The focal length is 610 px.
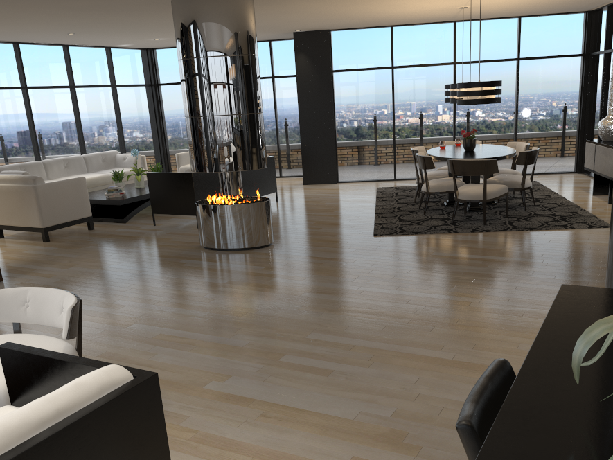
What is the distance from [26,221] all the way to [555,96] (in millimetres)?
8871

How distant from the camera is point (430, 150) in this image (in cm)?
898

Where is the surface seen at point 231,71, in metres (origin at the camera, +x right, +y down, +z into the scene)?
(-0.77, -1.64, 6.55)

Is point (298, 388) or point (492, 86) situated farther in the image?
point (492, 86)

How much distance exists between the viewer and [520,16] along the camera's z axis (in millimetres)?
10768

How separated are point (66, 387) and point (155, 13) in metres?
7.02

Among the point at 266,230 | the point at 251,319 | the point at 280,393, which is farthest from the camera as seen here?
the point at 266,230

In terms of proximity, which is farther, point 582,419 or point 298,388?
point 298,388

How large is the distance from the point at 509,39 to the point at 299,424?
9606 millimetres

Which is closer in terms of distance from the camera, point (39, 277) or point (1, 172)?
point (39, 277)

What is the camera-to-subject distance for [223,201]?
276 inches

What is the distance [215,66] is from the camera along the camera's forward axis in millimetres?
6536

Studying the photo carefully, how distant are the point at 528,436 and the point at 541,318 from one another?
362 centimetres

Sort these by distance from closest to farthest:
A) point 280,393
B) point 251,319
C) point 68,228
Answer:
point 280,393, point 251,319, point 68,228

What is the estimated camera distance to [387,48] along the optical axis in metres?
11.2

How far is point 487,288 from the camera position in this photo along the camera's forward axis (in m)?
5.08

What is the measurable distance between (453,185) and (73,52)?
744 cm

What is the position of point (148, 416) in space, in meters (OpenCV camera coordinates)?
(-0.54, 0.64, 2.07)

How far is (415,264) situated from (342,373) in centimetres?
248

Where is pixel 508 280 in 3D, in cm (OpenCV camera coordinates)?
(176, 44, 524)

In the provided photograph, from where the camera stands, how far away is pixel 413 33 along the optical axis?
1112 cm

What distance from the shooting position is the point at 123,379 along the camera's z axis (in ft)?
6.69

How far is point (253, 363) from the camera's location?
391cm
